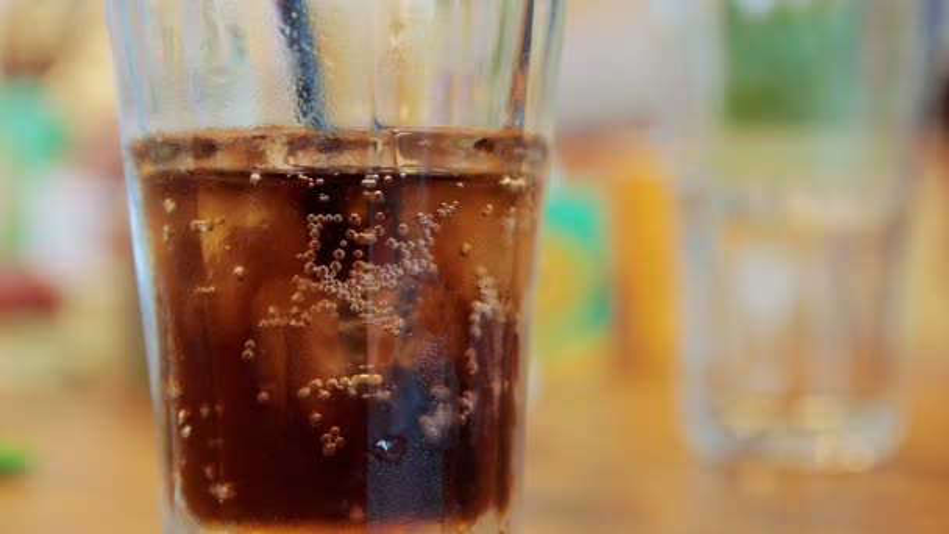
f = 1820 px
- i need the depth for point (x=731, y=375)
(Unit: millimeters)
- approximately 521 millimeters
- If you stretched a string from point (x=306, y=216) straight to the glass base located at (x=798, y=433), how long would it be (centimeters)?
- approximately 20.0 centimeters
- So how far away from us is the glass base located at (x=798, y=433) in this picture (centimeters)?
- approximately 50.8 centimeters
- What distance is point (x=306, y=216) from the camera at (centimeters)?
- approximately 36.2 centimeters
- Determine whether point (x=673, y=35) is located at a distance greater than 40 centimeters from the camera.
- yes
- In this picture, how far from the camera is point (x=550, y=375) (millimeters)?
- approximately 687 millimeters
